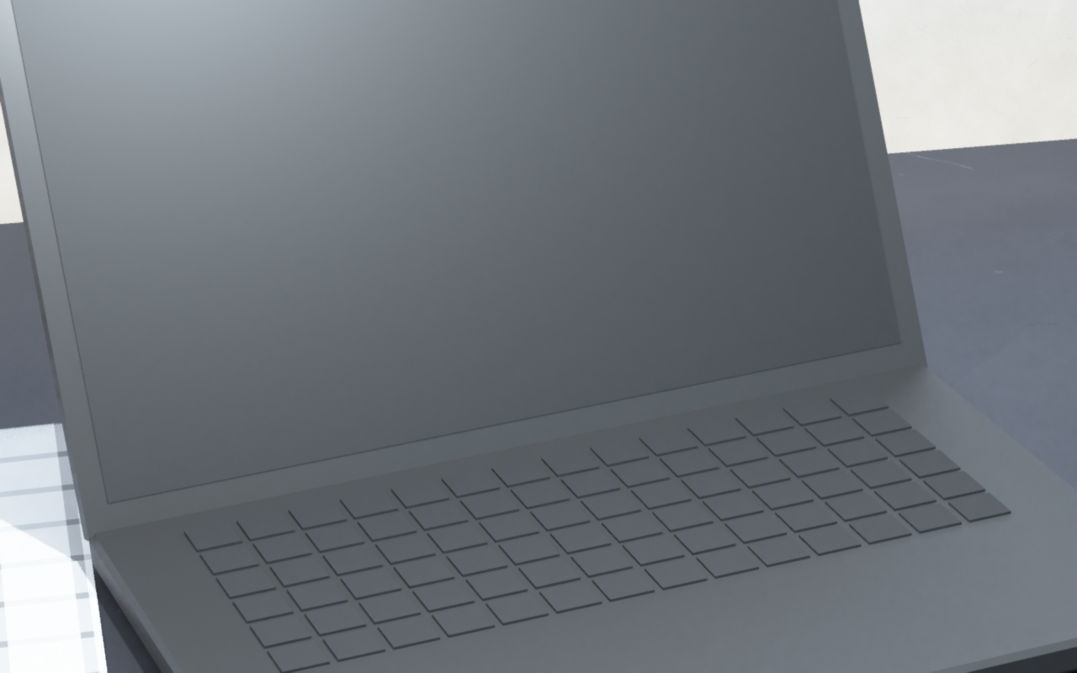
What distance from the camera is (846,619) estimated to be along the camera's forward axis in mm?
1238

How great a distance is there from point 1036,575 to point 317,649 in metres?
0.240

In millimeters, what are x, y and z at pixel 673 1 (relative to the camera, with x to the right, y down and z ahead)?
(50, -123, 1393)

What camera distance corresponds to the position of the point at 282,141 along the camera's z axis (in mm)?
1344

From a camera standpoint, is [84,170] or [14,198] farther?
[14,198]

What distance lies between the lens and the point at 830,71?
1412mm

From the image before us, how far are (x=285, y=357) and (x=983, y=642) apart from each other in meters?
0.278

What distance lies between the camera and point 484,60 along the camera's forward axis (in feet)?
4.492

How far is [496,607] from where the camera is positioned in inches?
49.32

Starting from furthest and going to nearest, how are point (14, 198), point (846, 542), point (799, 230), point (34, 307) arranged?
point (14, 198), point (34, 307), point (799, 230), point (846, 542)

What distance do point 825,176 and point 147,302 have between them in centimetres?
26.2

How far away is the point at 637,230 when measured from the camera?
1385 mm

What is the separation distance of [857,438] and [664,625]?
6.04 inches

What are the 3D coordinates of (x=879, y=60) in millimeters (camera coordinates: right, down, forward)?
(157, -127, 1745)

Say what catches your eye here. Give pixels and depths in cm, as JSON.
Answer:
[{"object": "laptop", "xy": [510, 344], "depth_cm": 136.8}]

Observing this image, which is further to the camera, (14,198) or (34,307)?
(14,198)

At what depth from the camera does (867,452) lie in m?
1.349

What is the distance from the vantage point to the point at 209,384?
1.332m
